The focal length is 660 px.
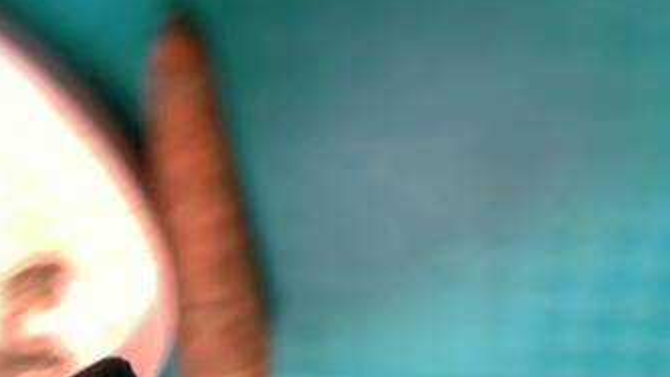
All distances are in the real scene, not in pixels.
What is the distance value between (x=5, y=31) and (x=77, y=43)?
0.052 feet

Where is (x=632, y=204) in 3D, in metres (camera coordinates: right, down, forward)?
(0.083, 0.005, 0.175)

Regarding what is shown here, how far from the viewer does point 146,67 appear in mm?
174

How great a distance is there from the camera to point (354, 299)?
0.703 feet

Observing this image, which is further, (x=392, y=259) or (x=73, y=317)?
(x=73, y=317)

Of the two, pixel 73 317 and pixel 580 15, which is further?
pixel 73 317

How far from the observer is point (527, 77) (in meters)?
0.158

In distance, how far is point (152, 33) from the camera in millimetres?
168

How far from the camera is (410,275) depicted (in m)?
0.205

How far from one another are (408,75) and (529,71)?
3.0cm

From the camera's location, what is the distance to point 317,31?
160 millimetres

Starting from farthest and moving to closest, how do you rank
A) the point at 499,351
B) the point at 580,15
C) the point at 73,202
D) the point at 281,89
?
the point at 499,351, the point at 73,202, the point at 281,89, the point at 580,15

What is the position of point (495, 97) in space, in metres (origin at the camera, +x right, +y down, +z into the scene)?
(0.041, -0.023, 0.163)

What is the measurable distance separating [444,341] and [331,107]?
9.5cm

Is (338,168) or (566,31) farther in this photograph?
(338,168)

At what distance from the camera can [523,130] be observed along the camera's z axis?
167mm

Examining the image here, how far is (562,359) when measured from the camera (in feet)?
0.713

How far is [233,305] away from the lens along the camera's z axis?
0.632 feet

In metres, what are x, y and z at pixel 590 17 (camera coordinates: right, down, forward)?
(0.060, -0.040, 0.147)

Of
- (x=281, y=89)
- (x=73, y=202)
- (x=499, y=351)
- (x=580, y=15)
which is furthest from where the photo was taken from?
(x=499, y=351)

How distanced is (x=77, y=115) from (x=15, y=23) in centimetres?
3.0

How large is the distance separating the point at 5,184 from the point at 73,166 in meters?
0.023

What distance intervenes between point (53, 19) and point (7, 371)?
136 mm
